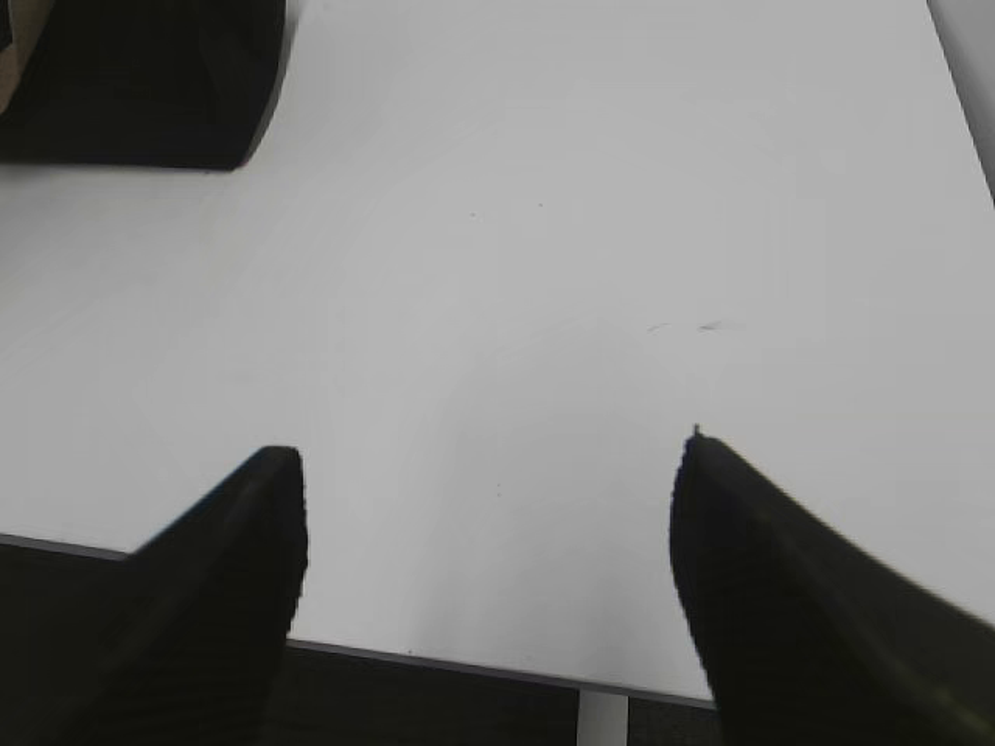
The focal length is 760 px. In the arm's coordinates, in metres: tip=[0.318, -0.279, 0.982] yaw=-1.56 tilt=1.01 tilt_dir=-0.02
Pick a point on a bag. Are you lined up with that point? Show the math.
Bag: pixel (139, 78)
Where the gripper would land if lowered vertically: (460, 708)
Gap right in the image ≈ -0.175 m
Gap up in the image ≈ 0.300 m
Image right, in the arm's axes = (cos(yaw), sin(yaw)) = (cos(-1.56), sin(-1.56)) = (0.011, -1.000)
Image up, in the arm's axes = (-sin(yaw), cos(yaw)) = (1.000, 0.011)
Move = gap right · image right + gap up · image up = -0.175 · (0.011, -1.000) + 0.300 · (1.000, 0.011) = (0.298, 0.178) m
Target = tip + move = (0.318, -0.279) + (0.298, 0.178) = (0.616, -0.101) m
Length of the move = √(0.298² + 0.178²) = 0.347 m
Lined up (within 0.02 m)? 0.347 ≥ 0.02, so no
